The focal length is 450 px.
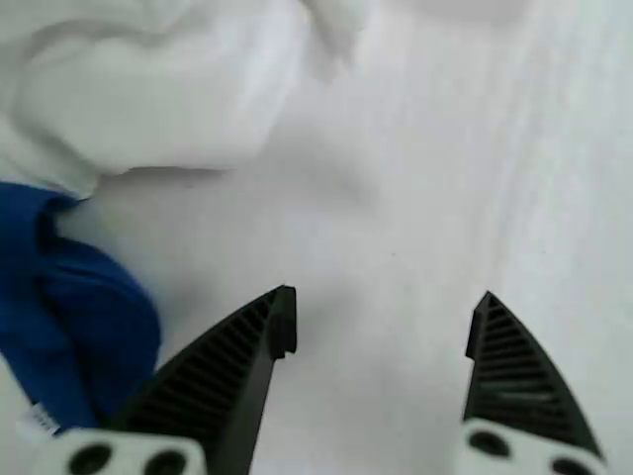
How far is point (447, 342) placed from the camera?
0.567ft

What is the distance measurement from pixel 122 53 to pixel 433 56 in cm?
9.8

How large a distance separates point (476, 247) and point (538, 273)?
2.4 cm

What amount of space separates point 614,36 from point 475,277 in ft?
0.289

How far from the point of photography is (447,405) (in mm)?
180

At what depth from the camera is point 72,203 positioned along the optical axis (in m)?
0.157

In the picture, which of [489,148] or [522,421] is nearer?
[522,421]

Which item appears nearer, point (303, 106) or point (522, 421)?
point (522, 421)

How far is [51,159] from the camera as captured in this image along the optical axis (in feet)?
0.524

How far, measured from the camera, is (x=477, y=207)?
6.19 inches

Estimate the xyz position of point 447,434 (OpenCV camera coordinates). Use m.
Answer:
(0.054, 0.081, 0.184)

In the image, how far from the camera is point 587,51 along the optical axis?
5.49 inches

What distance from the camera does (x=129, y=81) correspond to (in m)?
0.138

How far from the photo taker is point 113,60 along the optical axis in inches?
5.43

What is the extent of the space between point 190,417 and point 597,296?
14.7cm

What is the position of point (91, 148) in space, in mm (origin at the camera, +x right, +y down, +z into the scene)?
(-64, -25, 128)

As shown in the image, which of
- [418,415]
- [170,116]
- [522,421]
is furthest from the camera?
[418,415]

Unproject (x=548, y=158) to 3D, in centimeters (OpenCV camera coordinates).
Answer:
(7.7, -2.6, 15.0)

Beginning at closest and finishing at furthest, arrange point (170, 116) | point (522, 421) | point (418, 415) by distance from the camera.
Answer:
point (522, 421)
point (170, 116)
point (418, 415)

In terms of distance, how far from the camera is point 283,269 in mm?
174

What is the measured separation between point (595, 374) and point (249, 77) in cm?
16.7

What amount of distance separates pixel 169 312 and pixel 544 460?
0.493ft

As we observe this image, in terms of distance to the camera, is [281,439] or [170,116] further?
[281,439]
